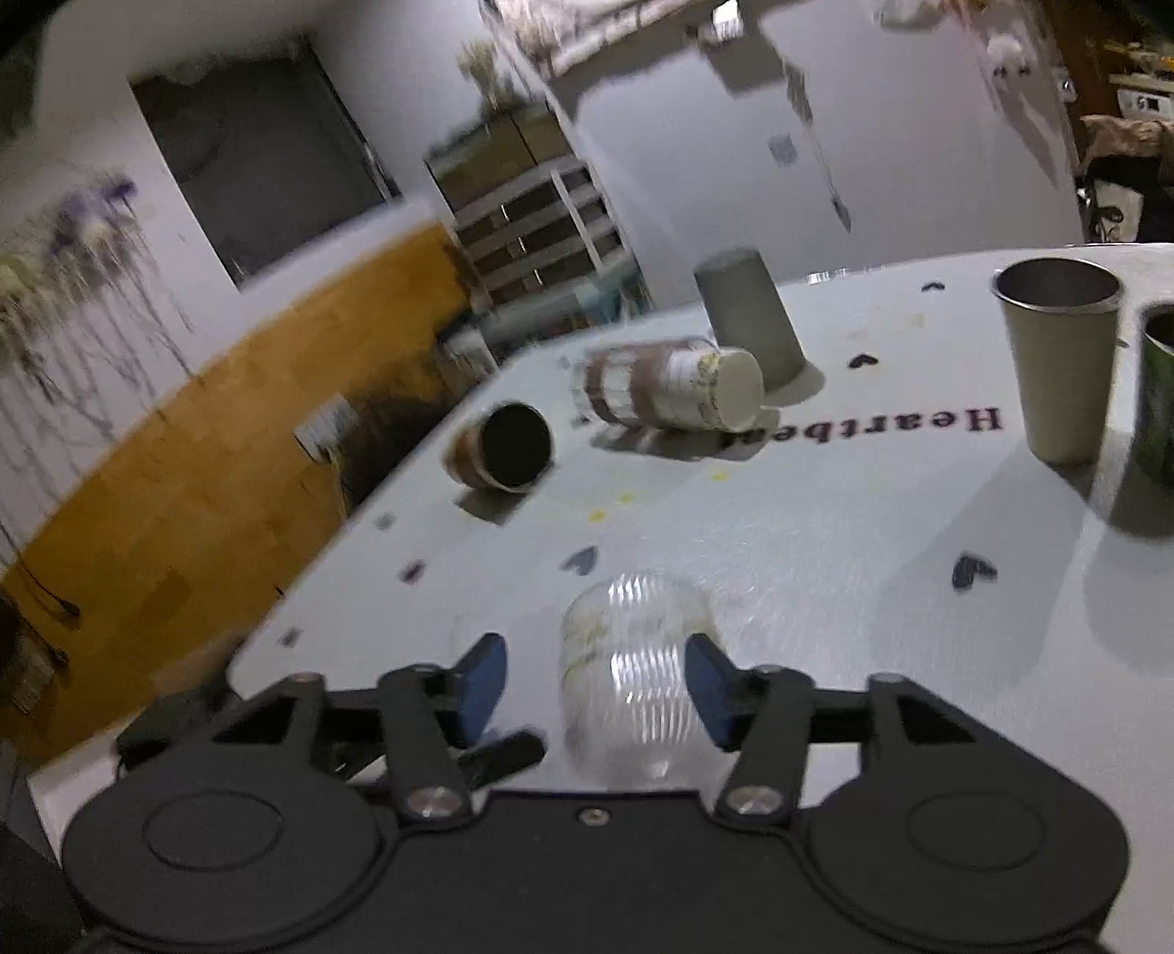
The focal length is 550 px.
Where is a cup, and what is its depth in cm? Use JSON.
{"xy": [503, 448], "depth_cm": 50.8}
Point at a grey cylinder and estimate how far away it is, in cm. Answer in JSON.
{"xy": [748, 316], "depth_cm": 42.9}
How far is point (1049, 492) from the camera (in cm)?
23.0
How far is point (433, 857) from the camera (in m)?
0.05
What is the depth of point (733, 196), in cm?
111.4
